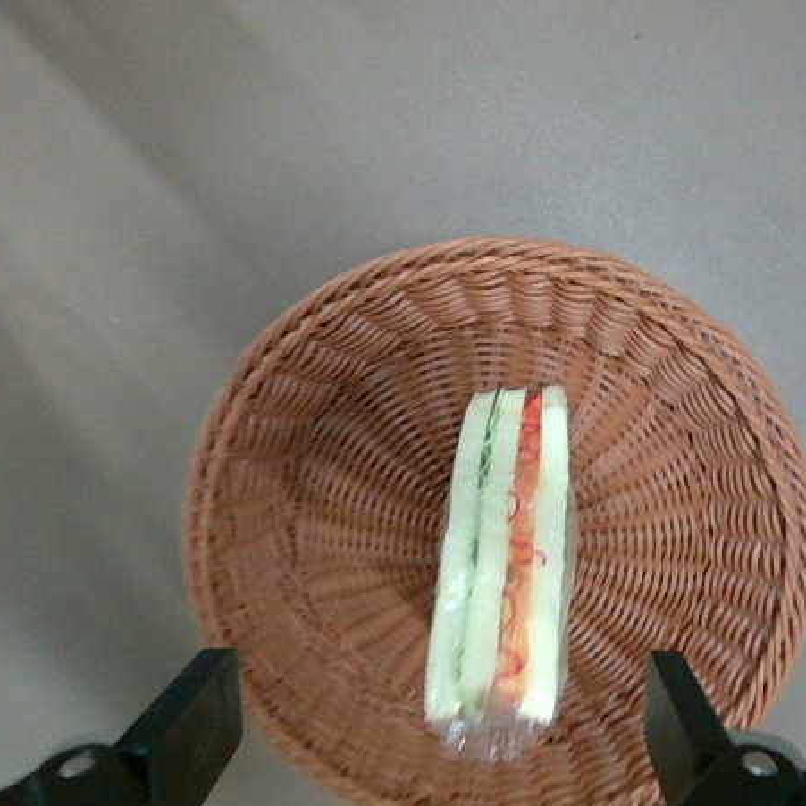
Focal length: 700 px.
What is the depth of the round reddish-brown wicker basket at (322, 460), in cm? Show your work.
True size ≈ 28.6 cm
Edges: (258, 724), (740, 346)
Apparent size = √((740 - 258)² + (724 - 346)²) = 613 px
Depth = focal length · true size / apparent size = 700 · 28.6 / 613 = 32.7 cm
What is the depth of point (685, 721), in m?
0.116
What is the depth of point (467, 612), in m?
0.267
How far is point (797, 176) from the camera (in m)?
0.328
